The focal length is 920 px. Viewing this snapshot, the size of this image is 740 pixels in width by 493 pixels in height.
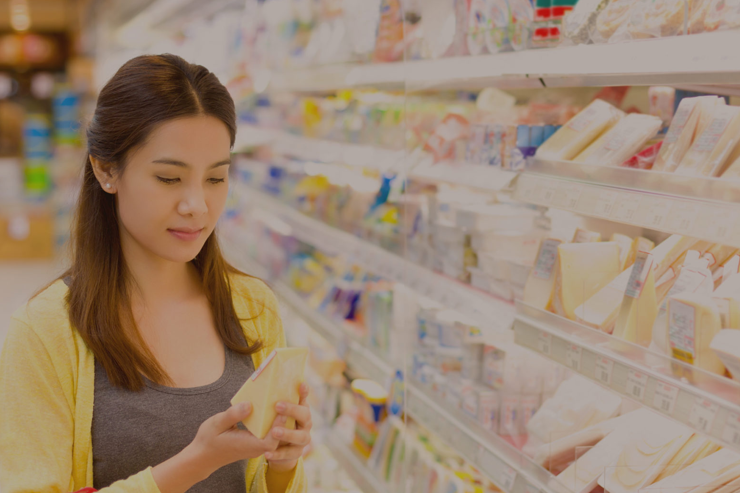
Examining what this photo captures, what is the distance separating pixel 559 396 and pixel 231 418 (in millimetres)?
924

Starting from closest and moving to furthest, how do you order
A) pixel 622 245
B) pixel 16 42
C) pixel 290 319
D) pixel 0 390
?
pixel 0 390 → pixel 622 245 → pixel 290 319 → pixel 16 42

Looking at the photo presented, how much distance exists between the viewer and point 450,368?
2.41m

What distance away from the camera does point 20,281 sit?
30.9 ft

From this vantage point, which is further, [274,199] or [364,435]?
[274,199]

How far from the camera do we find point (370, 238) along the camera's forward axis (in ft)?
10.1

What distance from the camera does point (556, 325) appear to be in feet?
5.74

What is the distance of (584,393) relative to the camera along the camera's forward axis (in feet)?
6.36

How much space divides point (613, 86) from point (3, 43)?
12.3m

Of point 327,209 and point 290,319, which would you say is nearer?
point 327,209

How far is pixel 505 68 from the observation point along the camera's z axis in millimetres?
1998

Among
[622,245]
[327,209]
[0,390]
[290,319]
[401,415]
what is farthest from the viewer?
[290,319]

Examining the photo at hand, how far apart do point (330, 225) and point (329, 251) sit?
0.34 ft

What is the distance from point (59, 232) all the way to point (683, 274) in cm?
985

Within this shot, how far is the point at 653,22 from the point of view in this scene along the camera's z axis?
5.11ft

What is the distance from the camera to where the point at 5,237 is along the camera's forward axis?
35.5 feet

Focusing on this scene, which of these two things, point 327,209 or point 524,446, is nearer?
point 524,446

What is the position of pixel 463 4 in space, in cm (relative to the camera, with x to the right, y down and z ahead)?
(23, -59, 227)

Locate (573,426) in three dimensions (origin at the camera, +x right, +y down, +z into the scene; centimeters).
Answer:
(41, 37, 188)

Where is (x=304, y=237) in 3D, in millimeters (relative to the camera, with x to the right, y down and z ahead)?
(-275, -36, 3844)

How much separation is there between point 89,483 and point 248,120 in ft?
12.7

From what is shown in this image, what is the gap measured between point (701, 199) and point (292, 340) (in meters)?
3.18

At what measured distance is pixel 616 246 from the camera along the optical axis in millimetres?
1794
